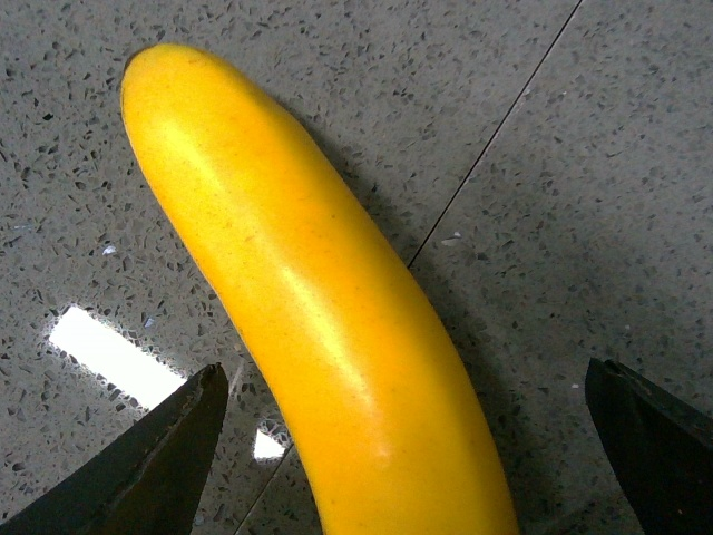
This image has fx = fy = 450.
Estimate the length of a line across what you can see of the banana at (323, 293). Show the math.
Real size ~ 3.7 cm
Endpoints: (241, 336), (396, 257)
Size in the image = sqrt((396 - 241)**2 + (336 - 257)**2) = 174 px
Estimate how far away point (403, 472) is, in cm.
8.0
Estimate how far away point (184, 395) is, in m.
0.087
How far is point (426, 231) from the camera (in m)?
0.127
